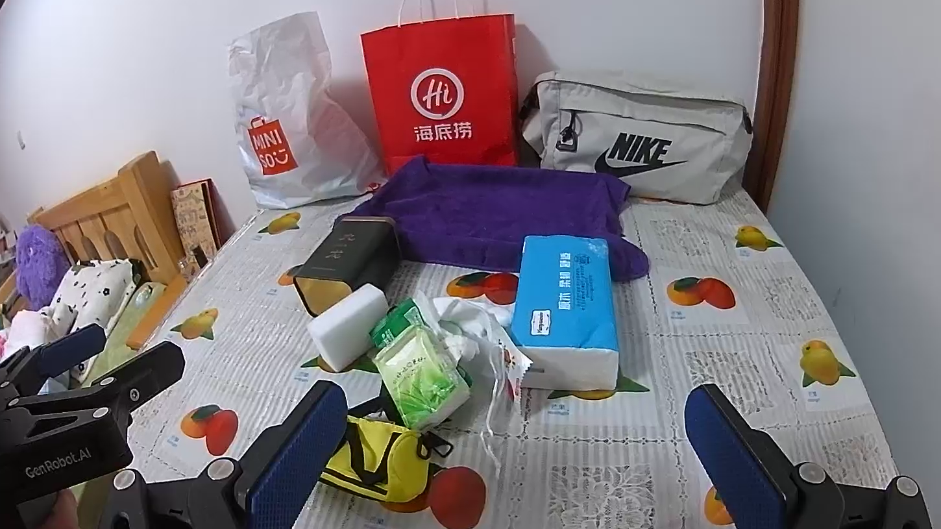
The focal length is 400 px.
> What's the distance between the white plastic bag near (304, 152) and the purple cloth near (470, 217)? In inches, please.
11.4 inches
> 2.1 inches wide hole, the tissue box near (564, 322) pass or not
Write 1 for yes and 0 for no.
0
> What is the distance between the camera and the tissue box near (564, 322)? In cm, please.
31.9 centimeters
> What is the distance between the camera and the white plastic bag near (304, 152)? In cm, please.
54.7 centimeters
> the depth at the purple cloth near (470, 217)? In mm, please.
564 millimeters
